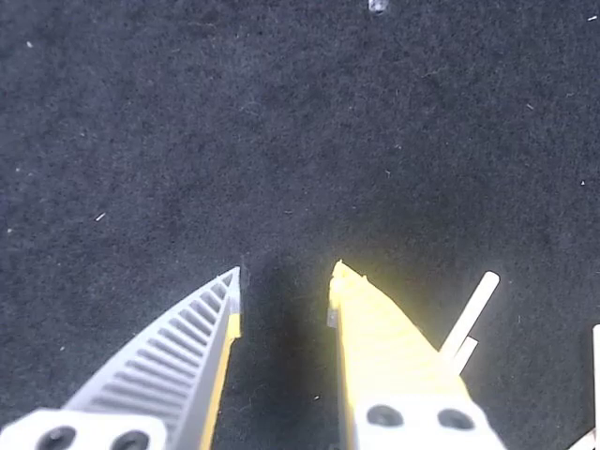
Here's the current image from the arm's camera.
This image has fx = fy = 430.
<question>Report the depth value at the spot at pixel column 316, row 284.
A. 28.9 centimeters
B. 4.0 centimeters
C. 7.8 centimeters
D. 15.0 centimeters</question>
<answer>D</answer>
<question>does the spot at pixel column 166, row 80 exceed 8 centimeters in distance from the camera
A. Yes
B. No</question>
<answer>A</answer>
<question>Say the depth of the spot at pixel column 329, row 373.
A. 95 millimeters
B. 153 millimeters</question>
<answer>B</answer>
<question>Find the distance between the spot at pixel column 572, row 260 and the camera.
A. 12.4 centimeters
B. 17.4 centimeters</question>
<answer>B</answer>
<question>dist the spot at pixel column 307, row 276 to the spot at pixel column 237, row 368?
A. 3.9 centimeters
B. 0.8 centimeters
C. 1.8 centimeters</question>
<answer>A</answer>
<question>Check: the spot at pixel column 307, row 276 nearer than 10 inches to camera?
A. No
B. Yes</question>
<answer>B</answer>
